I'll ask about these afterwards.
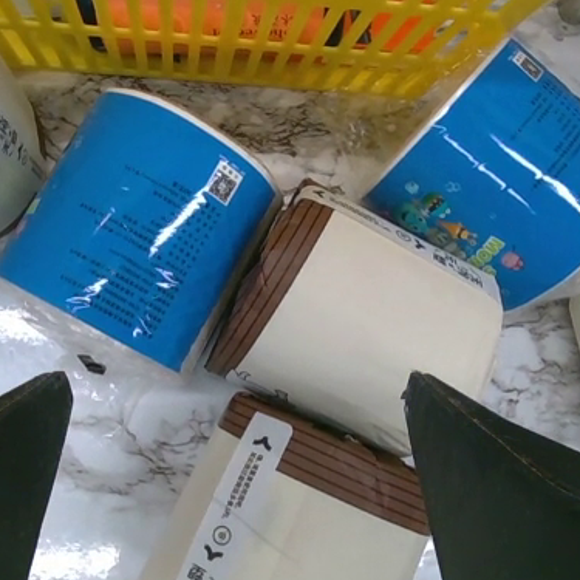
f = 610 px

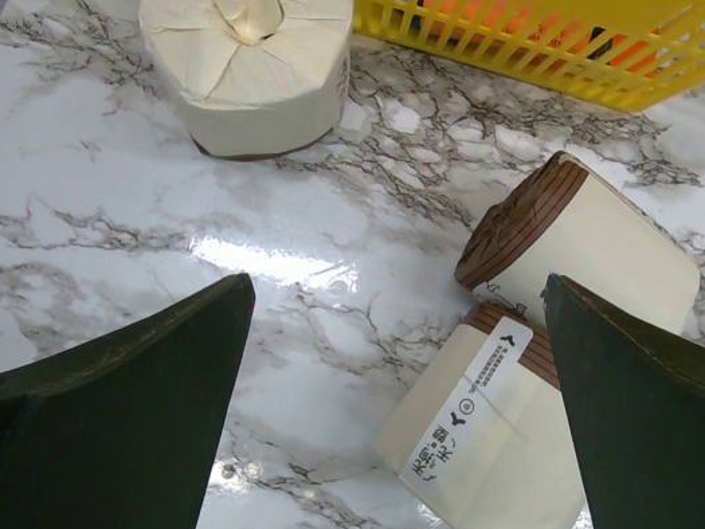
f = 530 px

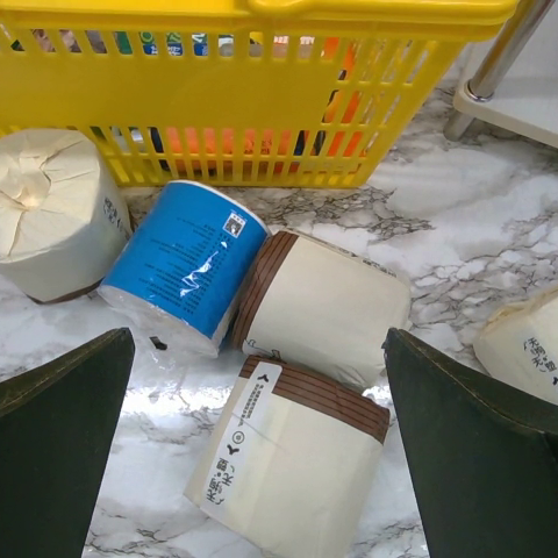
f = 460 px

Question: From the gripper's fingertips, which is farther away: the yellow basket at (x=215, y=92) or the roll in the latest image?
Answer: the yellow basket

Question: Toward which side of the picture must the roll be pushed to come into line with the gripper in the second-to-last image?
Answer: right

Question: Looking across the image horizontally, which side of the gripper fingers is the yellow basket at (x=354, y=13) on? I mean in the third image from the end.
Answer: right

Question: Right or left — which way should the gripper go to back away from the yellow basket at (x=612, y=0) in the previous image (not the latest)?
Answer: left

